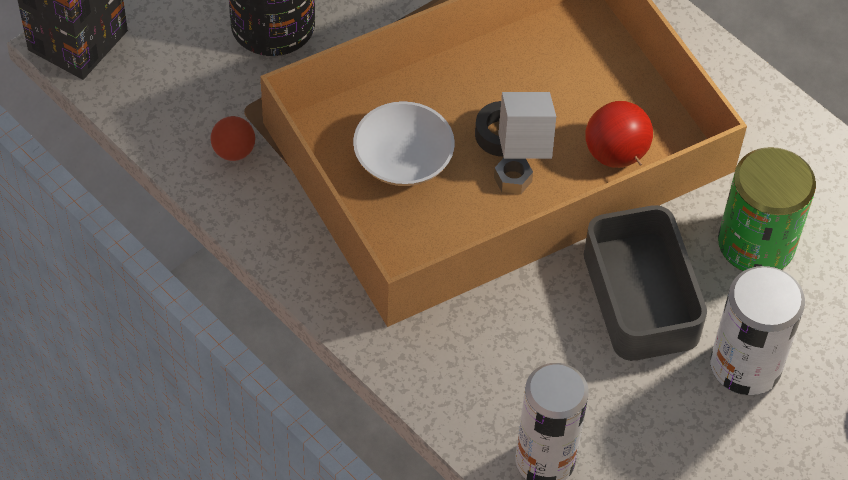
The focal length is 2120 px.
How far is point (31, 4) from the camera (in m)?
2.027
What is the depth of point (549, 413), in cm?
174.6
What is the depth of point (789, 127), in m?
2.077
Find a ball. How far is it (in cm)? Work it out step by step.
Pixel: (232, 138)
Opposite edges: (210, 138), (254, 138)
Apparent span = 254 - 210 = 44 px
Real span ≈ 4.2 cm
Distance from the camera = focal length · real span / apparent span = 2120 · 4.2 / 44 = 202.4 cm
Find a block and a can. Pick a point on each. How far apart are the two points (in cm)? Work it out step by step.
Block: at (527, 125), depth ≈ 197.8 cm
Can: at (766, 209), depth ≈ 189.3 cm
Gap in the image plane ≈ 22.4 cm
Depth gap = 197.8 - 189.3 = 8.5 cm
Straight-line distance = √(gap in the image plane² + depth gap²) = √(22.4² + 8.5²) = 24.0 cm
